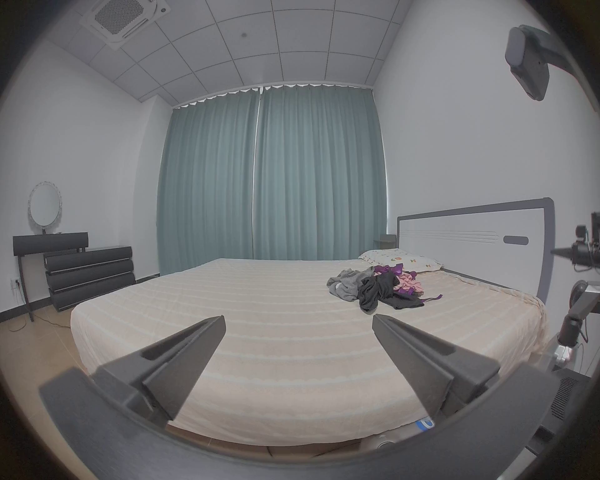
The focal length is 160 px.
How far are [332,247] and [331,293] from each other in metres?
1.243

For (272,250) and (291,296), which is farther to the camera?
(272,250)

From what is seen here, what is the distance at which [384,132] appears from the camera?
1747mm

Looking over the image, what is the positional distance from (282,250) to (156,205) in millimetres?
2119

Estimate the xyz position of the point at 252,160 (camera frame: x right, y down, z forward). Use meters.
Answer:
(-0.595, -1.017, 1.903)

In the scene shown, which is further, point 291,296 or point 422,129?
point 422,129

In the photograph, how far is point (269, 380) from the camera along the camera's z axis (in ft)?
0.866

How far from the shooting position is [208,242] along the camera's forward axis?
78.12 inches

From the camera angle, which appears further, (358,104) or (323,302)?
(358,104)

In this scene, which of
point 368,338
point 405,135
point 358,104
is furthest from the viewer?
point 358,104

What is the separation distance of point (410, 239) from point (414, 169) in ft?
2.198

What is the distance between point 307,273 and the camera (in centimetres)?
112.7

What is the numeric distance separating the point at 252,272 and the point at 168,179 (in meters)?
2.181

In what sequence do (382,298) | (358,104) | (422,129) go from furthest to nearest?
(358,104)
(422,129)
(382,298)

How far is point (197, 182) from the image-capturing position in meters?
1.944

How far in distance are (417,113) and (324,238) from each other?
1.660m

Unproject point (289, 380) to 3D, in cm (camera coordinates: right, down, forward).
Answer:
(-2.1, 28.9, 26.7)

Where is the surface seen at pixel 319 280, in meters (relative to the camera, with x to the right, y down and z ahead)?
(0.120, 0.244, 0.964)

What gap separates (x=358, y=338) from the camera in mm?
399

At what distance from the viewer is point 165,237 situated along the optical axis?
201.6cm

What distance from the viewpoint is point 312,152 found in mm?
1885

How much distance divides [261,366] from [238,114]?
2.717m

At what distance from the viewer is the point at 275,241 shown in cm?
195.7
